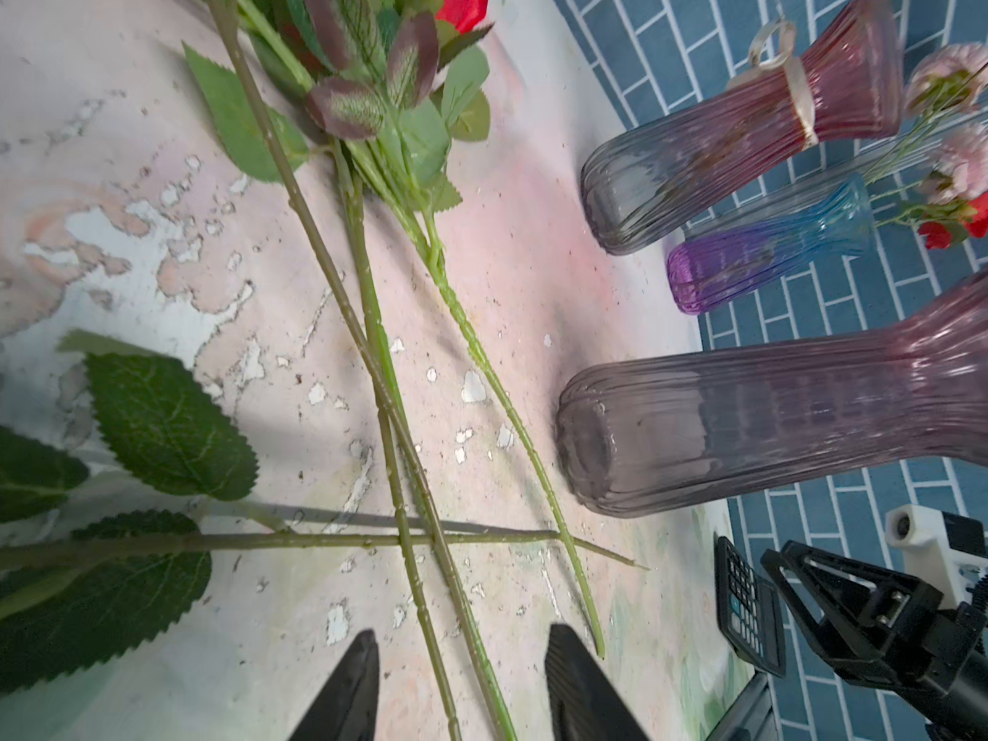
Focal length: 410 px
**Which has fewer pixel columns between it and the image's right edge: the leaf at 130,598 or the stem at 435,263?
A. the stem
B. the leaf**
A

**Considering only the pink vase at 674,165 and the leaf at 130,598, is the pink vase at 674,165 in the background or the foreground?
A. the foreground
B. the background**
B

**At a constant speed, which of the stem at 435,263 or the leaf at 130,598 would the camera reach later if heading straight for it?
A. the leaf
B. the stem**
B

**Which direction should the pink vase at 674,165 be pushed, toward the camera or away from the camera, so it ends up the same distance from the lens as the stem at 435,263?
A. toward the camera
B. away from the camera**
A

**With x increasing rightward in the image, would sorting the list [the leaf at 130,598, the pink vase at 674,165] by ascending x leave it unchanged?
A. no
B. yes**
B

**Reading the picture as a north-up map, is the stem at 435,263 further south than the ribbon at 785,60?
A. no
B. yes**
B

